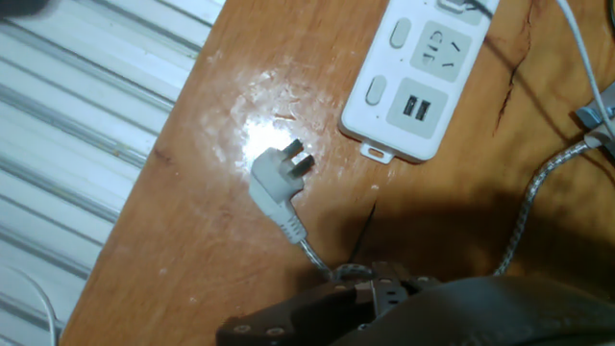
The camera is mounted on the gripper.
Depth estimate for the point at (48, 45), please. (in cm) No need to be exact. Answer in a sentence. The point at (48, 45) appears at a camera distance of 32 cm.
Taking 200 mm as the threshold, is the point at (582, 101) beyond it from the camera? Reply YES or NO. YES.
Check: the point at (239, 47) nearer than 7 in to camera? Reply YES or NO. NO.
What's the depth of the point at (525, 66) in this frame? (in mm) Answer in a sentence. From where the picture was taken, the point at (525, 66) is about 330 mm away.
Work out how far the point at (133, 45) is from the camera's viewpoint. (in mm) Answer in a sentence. In camera coordinates, the point at (133, 45) has a depth of 323 mm.
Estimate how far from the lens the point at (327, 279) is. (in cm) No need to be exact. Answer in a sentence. The point at (327, 279) appears at a camera distance of 31 cm.
